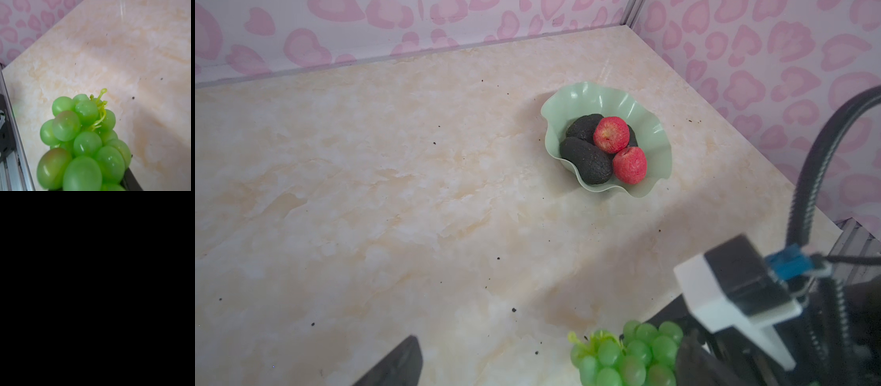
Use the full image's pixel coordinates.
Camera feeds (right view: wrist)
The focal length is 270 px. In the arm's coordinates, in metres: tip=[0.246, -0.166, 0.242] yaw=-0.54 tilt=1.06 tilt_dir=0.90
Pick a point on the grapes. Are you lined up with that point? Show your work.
Grapes: at (625, 367)
Where the gripper would land if lowered straight down: (494, 377)
Offset right in the picture: about 0.086 m
Offset up in the picture: about 0.001 m
Picture right, in the arm's axes = (cos(yaw), sin(yaw)) = (cos(-0.54), sin(-0.54)) = (0.858, -0.514)
Picture up, in the arm's axes = (-sin(yaw), cos(yaw)) = (0.514, 0.858)
Move = offset right * picture right + offset up * picture up = 0.086 * (0.858, -0.514) + 0.001 * (0.514, 0.858) = (0.074, -0.043) m
Target = tip + move = (0.246, -0.166) + (0.074, -0.043) = (0.320, -0.209) m
Distance to move = sqrt(0.074^2 + (-0.043)^2) = 0.086 m
Lined up (within 0.02 m)? 0.086 >= 0.02, so no
